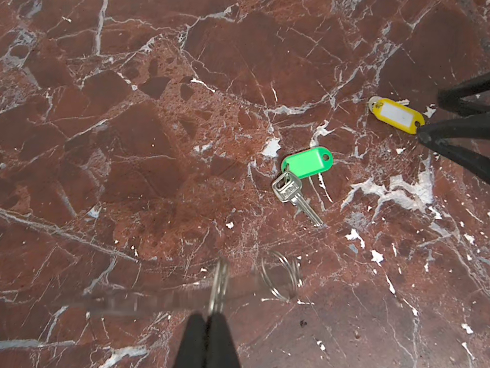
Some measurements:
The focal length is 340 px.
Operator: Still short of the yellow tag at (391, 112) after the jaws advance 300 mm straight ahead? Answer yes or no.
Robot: No.
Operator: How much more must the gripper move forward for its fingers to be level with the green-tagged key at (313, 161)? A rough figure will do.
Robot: Approx. 213 mm.
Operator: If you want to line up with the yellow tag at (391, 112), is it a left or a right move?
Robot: Right.
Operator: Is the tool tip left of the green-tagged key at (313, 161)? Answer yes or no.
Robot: Yes.
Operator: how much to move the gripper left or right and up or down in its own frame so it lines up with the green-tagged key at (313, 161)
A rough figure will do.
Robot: Right: 101 mm, then down: 73 mm.
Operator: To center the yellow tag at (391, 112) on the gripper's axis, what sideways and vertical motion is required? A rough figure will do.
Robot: Right: 179 mm, then down: 39 mm.
